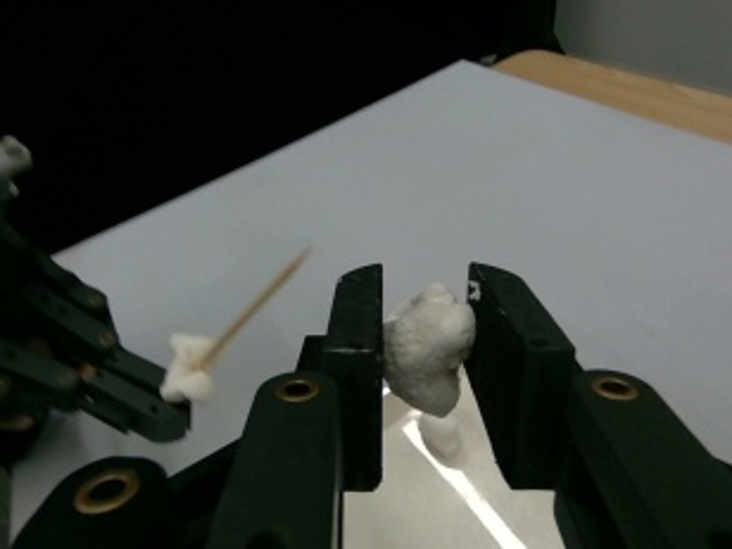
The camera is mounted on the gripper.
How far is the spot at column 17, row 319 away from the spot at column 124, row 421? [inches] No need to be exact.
3in
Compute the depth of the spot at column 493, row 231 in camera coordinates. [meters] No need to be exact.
0.35m
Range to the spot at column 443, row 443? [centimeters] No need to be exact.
23cm
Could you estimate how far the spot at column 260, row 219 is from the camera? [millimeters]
432mm
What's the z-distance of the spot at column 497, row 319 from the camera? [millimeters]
85mm
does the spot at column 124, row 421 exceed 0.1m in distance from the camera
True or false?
True
